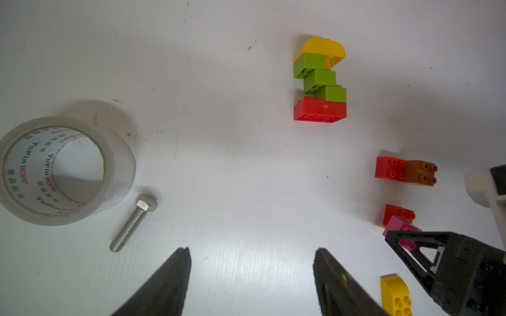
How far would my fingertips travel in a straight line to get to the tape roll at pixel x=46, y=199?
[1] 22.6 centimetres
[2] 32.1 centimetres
[1] 22.6 centimetres
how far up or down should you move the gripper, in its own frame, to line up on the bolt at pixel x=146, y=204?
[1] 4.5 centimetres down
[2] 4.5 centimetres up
[1] 4.5 centimetres down
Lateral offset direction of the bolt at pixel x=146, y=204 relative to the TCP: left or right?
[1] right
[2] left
[2] left
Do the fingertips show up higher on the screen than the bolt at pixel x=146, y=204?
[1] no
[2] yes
[1] no
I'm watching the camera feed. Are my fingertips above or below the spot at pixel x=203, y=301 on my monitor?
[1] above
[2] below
[1] above
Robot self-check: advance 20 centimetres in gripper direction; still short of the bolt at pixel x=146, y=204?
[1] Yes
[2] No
[2] No
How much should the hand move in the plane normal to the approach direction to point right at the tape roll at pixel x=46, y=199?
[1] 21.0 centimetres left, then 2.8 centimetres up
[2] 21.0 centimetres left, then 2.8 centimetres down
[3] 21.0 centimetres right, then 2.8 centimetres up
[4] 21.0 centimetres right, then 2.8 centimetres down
[2] 21.0 centimetres left, then 2.8 centimetres down
